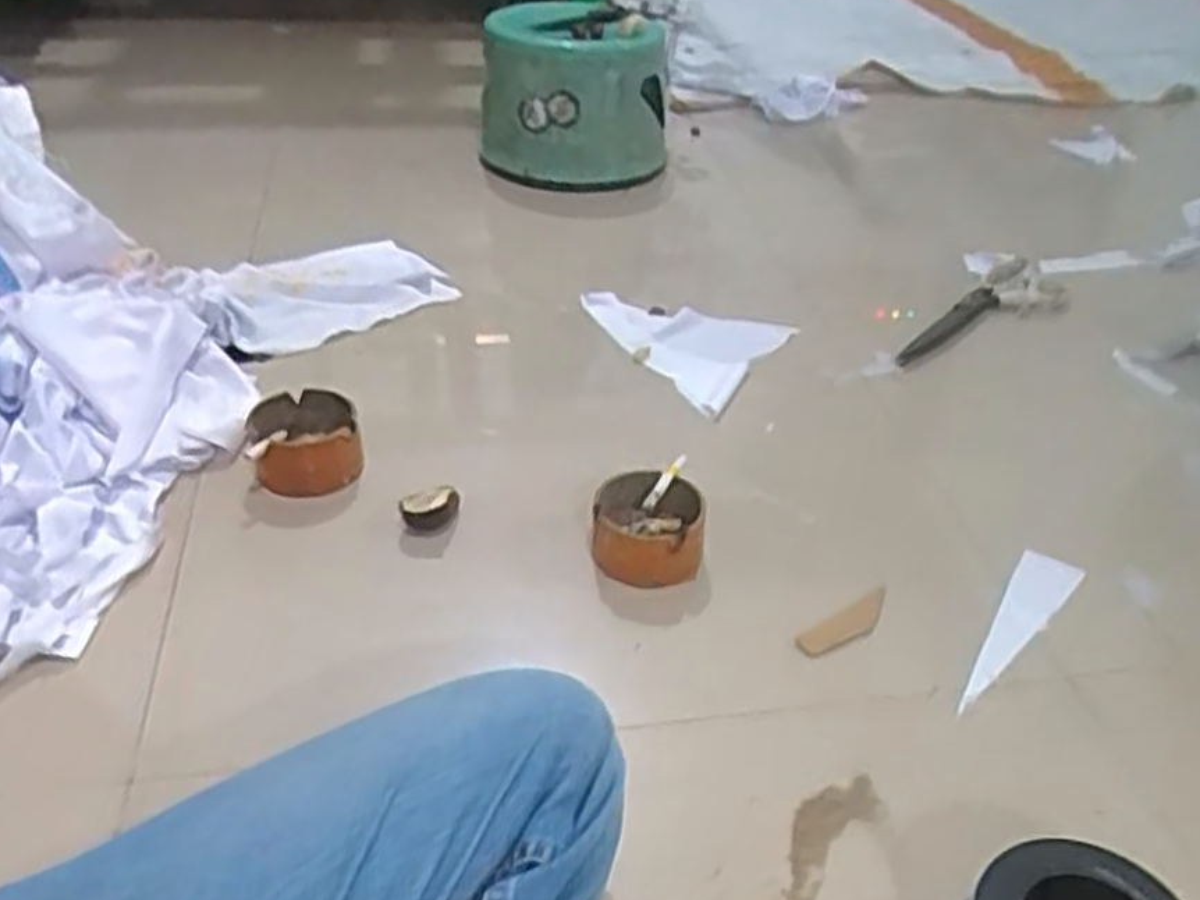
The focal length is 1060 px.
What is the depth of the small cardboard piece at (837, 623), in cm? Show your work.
Edge pixels: (795, 646), (885, 592)
Physical size ~ 7.4 cm
Size in pixels = sqrt((885 - 795)**2 + (646 - 592)**2) = 105 px
Depth = focal length * physical size / size in pixels = 1060 * 7.4 / 105 = 74.7 cm
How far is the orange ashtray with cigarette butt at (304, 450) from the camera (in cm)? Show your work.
Edge pixels: (246, 441), (362, 441)
Physical size ~ 9.3 cm
Size in pixels = 362 - 246 = 116 px
Depth = focal length * physical size / size in pixels = 1060 * 9.3 / 116 = 85.0 cm
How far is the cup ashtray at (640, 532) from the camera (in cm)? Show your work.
Edge pixels: (648, 470), (648, 588)
Physical size ~ 8.8 cm
Size in pixels = 588 - 470 = 118 px
Depth = focal length * physical size / size in pixels = 1060 * 8.8 / 118 = 79.1 cm
